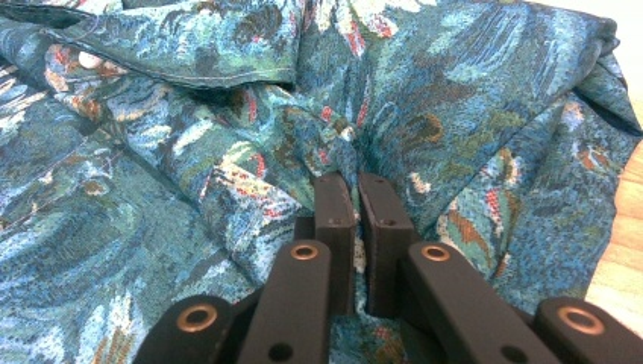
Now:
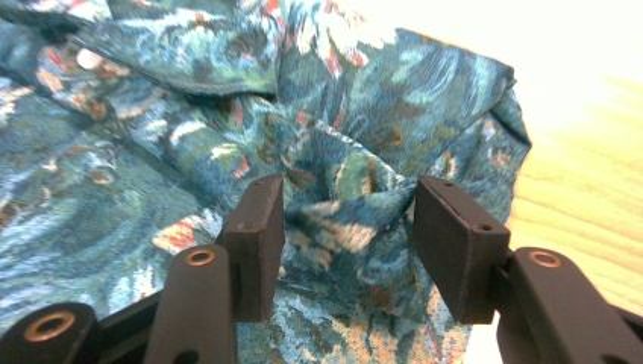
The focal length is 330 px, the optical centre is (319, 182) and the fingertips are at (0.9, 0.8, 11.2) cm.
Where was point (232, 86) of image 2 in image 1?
[240, 76]
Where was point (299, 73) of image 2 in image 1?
[319, 56]
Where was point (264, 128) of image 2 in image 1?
[282, 124]
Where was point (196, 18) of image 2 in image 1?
[201, 1]
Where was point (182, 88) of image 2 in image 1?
[180, 83]
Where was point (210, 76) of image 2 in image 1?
[215, 66]
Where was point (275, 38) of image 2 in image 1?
[292, 16]
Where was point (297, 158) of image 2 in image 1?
[326, 164]
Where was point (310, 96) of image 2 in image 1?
[331, 83]
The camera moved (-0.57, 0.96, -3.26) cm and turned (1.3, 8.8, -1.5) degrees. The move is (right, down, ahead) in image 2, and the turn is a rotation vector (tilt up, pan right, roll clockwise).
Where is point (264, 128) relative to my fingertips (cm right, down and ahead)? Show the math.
In image 1: (282, 124)
Lens distortion: small
Corrected for the turn = (282, 124) rotated by (-1.3, -8.8, 1.5) degrees = (231, 128)
Disparity in x = 231 - 264 = -33 px
Pixels from centre = 231 - 319 = -88 px
Depth = (focal length × move right - pixels from centre × move ahead) / disparity = (330 × (-0.57) - (-88) × (-3.26)) / (-33) = (-188.1 - 286.88) / (-33) = -474.98 / (-33) = 14.4 cm
Right of the camera = (x - centre x) × depth / focal length = (264 - 319) × 14.4 / 330 = -2.4 cm
Down from the camera = (y - centre y) × depth / focal length = (128 - 182) × 14.4 / 330 = -2.4 cm
Offset = (right, down, depth) - fingertips = (-2.4, -2.4, 14.4) - (0.9, 0.8, 11.2) = (-3.3, -3.2, 3.2) cm
Between the fingers? no
